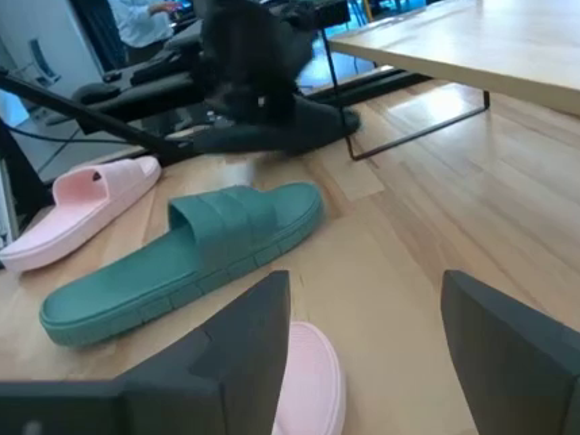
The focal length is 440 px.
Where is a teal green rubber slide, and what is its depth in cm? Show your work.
Pixel: (239, 224)
Edge pixels: (40, 321), (312, 185)
Size in pixels = sqrt((312 - 40)^2 + (321 - 185)^2) = 304 px
Physical size ≈ 26.2 cm
Depth = focal length * physical size / size in pixels = 440 * 26.2 / 304 = 37.9 cm
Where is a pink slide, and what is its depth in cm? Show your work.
Pixel: (98, 191)
Edge pixels: (4, 264), (134, 159)
Size in pixels = sqrt((134 - 4)^2 + (264 - 159)^2) = 167 px
Physical size ≈ 20.8 cm
Depth = focal length * physical size / size in pixels = 440 * 20.8 / 167 = 54.8 cm
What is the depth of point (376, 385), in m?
0.263
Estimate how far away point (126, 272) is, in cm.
39.1
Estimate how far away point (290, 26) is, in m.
0.494
